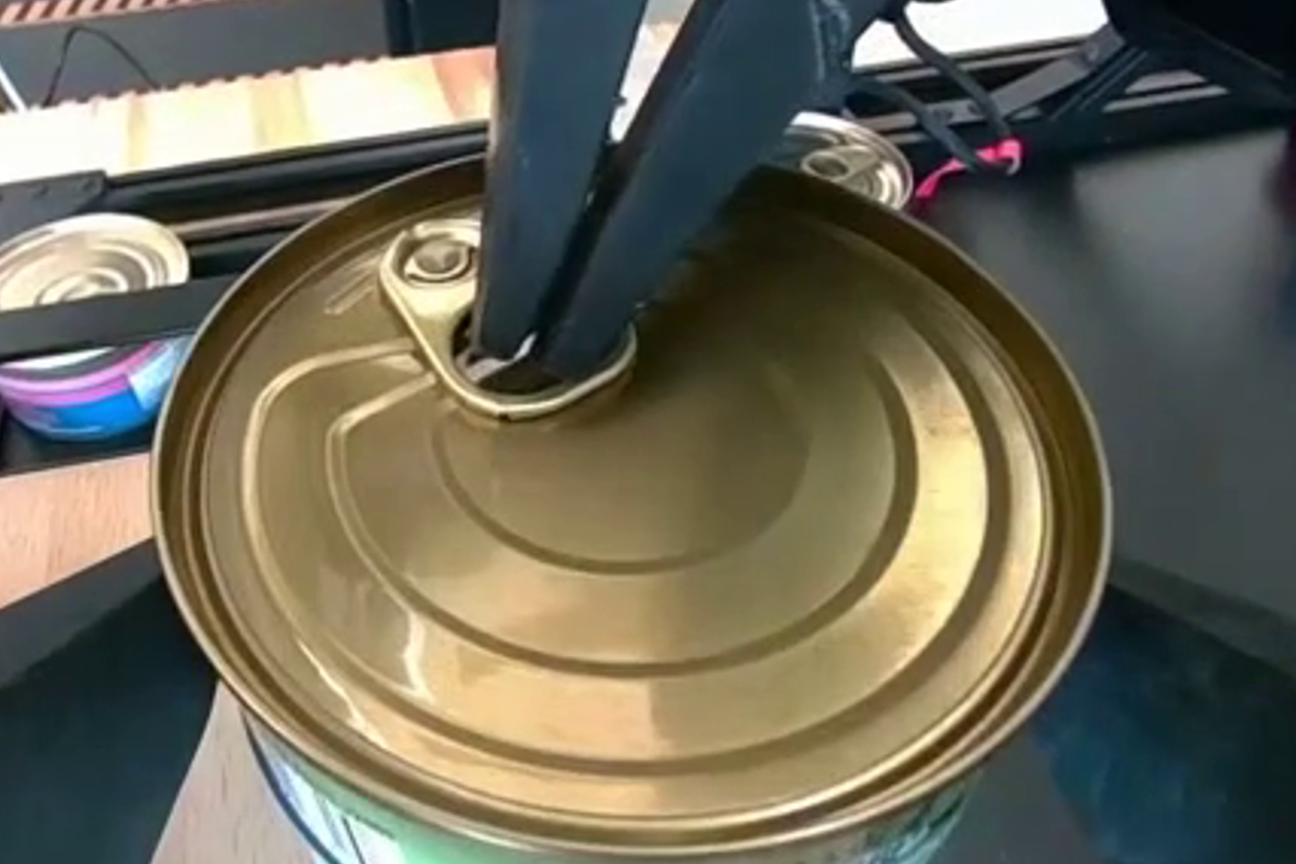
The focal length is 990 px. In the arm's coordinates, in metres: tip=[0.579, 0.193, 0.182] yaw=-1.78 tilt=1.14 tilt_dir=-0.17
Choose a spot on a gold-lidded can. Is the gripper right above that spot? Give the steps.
Gold-lidded can: pixel (640, 530)
Where the gripper would land: (613, 558)
Offset right in the image ≈ 0.002 m
Offset up in the image ≈ -0.006 m, ignoring height (the point only appears above the landing spot because of the viewpoint)
Image right, in the arm's axes = (cos(yaw), sin(yaw)) = (cos(-1.78), sin(-1.78)) = (-0.208, -0.978)
Image up, in the arm's axes = (-sin(yaw), cos(yaw)) = (0.978, -0.208)
Move = offset right × image right + offset up × image up = 0.002 × (-0.208, -0.978) + (-0.006) × (0.978, -0.208) = (-0.006, -0.001) m
Target = tip + move = (0.579, 0.193) + (-0.006, -0.001) = (0.573, 0.192) m
Length of the move = √((-0.006)² + (-0.001)²) = 0.006 m
Lined up (within 0.02 m)? 0.006 < 0.02, so yes
